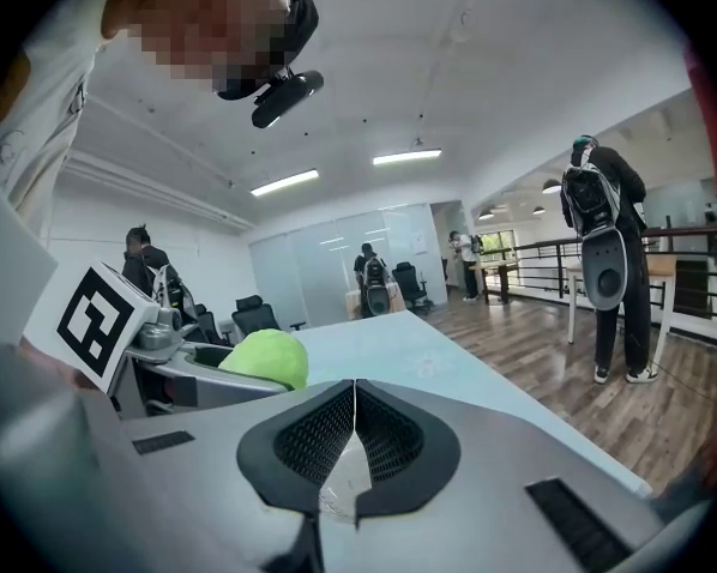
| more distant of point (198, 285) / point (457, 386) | Point (198, 285). |
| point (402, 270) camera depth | 3.46 metres. |
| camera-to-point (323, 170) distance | 3.39 metres. |
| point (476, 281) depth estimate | 3.22 metres. |
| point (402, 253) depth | 3.60 metres. |
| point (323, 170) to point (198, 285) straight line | 3.19 metres. |
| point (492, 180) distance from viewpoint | 2.58 metres. |
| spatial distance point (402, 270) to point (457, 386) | 3.21 metres. |
